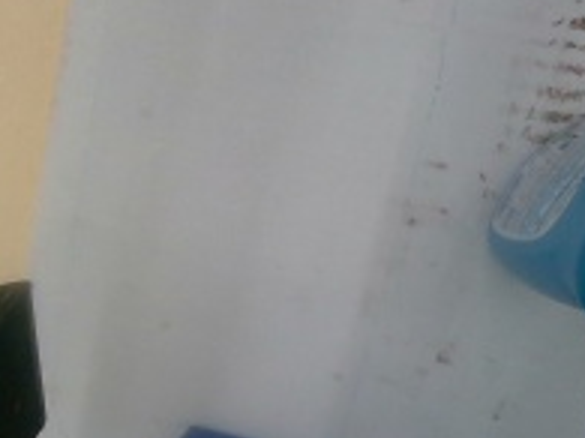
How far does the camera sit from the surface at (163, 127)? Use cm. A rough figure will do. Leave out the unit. 36
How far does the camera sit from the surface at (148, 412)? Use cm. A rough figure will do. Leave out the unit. 37
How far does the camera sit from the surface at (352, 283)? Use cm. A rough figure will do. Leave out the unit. 36
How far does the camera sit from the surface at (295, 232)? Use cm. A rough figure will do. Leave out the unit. 36
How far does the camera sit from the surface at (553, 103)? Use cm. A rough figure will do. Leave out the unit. 34
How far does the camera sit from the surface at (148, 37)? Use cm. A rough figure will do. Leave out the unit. 36
